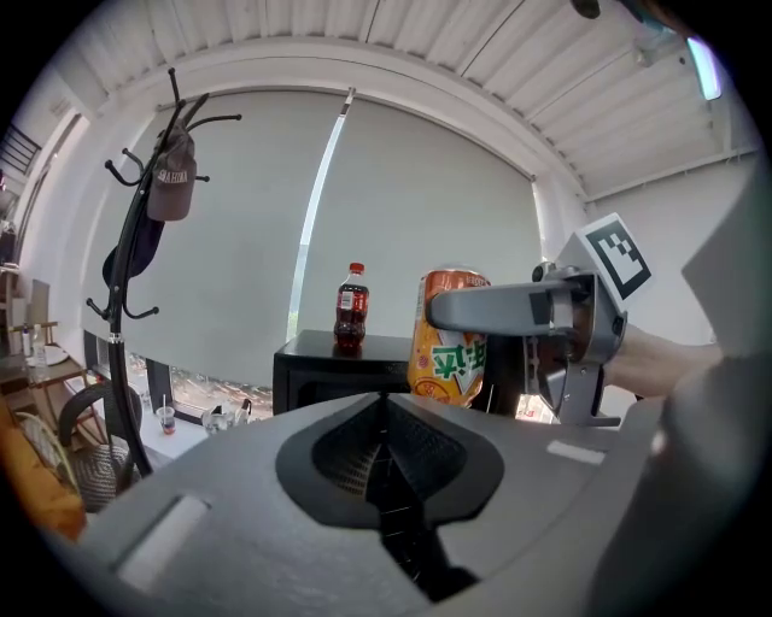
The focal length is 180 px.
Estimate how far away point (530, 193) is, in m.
1.265
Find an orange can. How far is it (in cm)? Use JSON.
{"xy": [449, 340], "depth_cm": 13.0}
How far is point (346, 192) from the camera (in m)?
0.809
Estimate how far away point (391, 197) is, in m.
0.872
